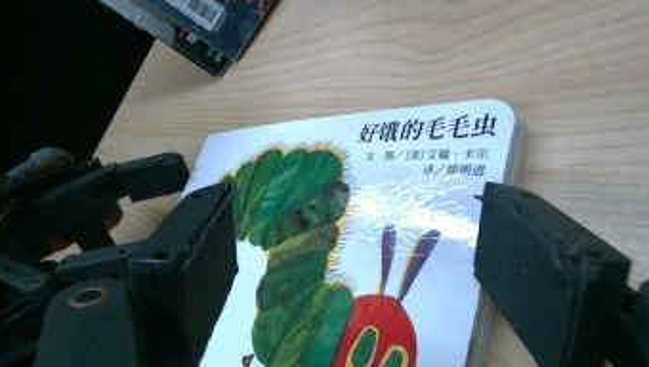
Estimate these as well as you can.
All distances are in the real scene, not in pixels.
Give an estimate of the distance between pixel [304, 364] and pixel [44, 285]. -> 123 mm
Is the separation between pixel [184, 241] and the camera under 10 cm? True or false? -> true
